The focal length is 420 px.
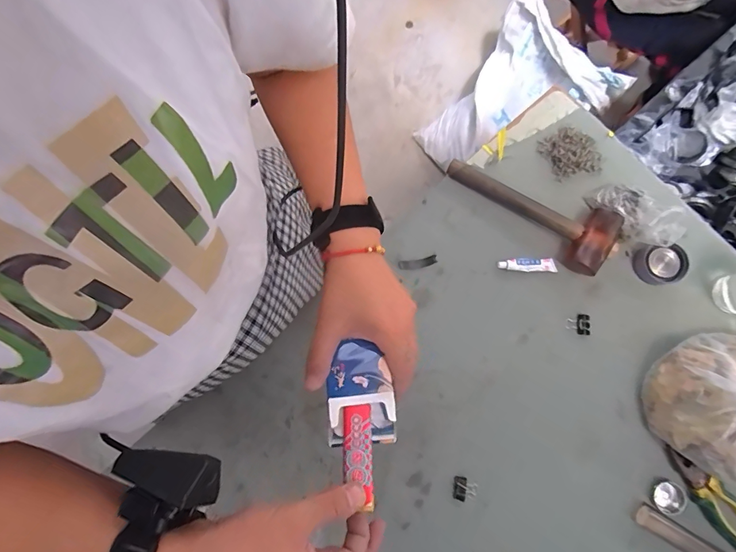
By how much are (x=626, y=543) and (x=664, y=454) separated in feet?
0.487

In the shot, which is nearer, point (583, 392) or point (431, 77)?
point (583, 392)

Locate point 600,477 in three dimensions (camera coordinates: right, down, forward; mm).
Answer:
(365, 316, 654)

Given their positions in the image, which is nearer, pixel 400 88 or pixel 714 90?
pixel 714 90

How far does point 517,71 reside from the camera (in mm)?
1299

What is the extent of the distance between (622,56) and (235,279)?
5.378ft

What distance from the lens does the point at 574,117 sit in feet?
2.434

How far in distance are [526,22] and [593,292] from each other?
0.968m

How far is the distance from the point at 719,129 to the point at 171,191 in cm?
101.7

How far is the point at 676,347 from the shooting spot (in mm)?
636

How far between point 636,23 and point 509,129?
721mm

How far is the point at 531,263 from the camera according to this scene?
0.689 metres

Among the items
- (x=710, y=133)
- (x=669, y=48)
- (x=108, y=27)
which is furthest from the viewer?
(x=669, y=48)

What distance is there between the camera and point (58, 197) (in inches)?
7.31

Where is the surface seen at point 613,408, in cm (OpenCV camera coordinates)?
(39.0, 21.0, 66.2)

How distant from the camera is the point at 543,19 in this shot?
1.200 meters

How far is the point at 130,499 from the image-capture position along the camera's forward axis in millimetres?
272

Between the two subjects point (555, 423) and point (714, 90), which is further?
point (714, 90)

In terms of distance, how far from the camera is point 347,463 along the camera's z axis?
1.072 feet

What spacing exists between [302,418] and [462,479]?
267mm

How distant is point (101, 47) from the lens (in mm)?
175

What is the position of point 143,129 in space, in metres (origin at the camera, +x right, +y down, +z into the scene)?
(-0.107, -0.070, 0.199)

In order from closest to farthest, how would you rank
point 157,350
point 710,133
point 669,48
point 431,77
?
1. point 157,350
2. point 710,133
3. point 669,48
4. point 431,77
